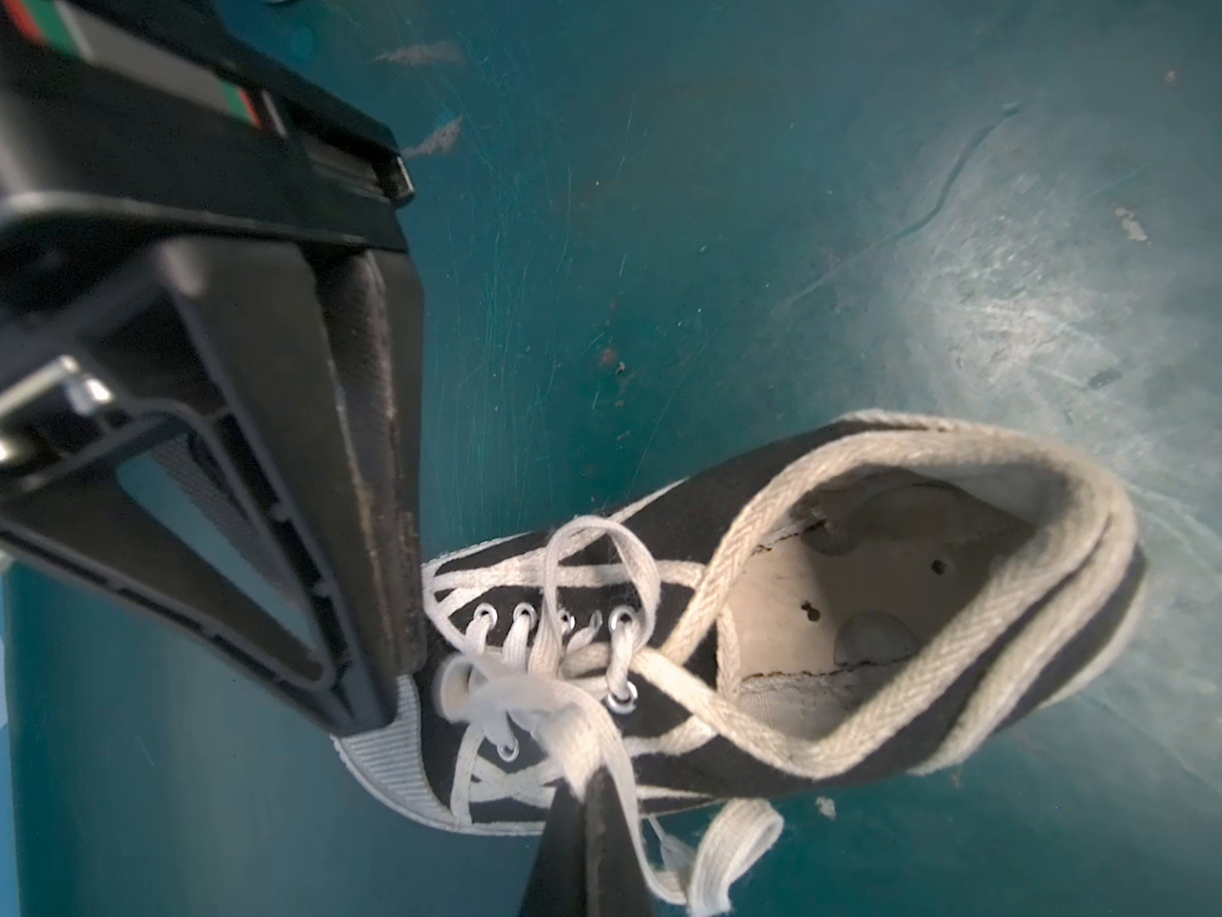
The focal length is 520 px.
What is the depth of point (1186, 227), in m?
0.150
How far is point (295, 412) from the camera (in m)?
0.071
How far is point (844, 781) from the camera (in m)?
0.109
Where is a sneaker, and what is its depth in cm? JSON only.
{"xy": [791, 628], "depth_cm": 15.7}
